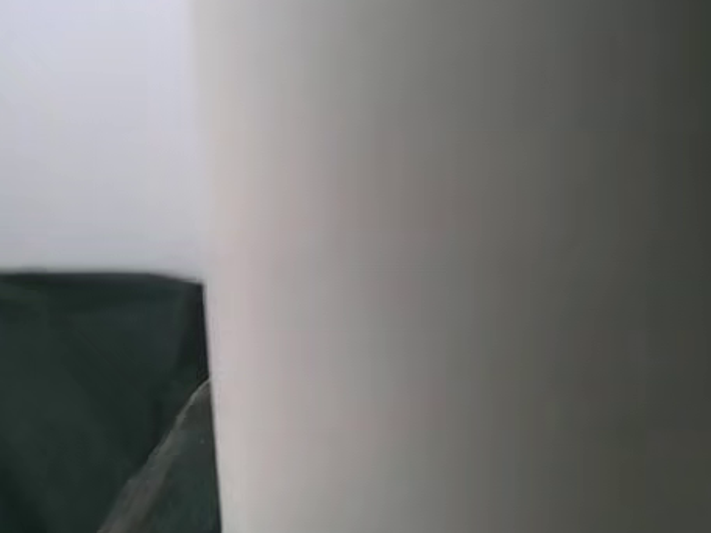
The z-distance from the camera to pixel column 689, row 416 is 2.2 in.
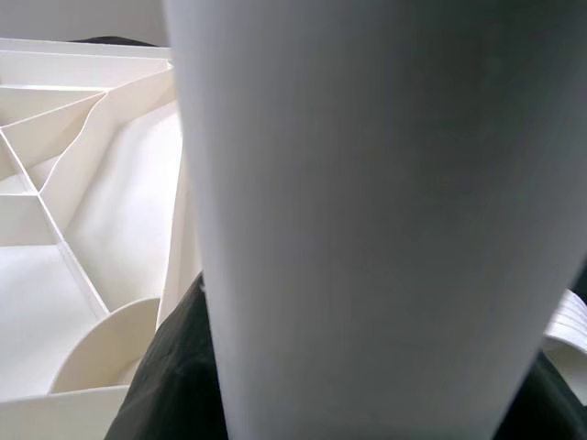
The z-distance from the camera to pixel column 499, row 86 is 1.6 in.
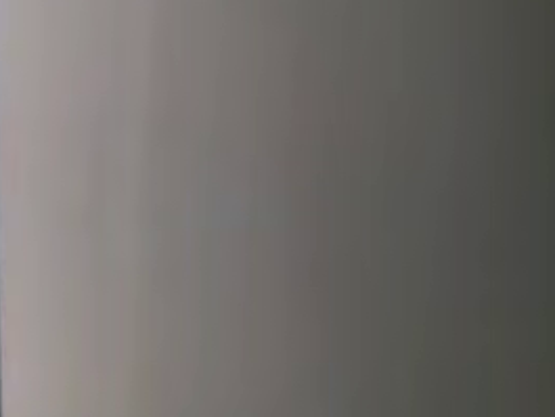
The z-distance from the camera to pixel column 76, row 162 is 2.3 in.
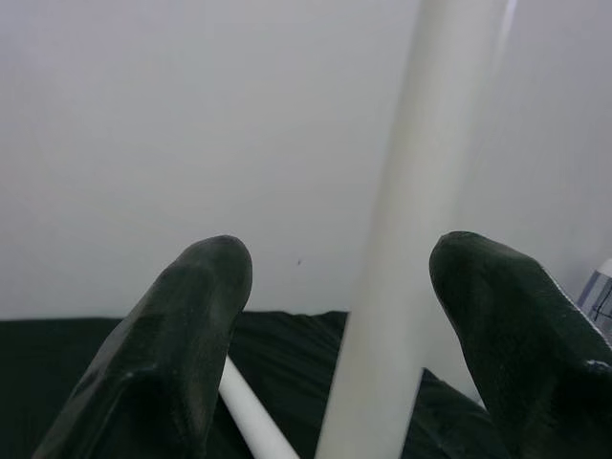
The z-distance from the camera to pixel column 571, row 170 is 33.6 in.
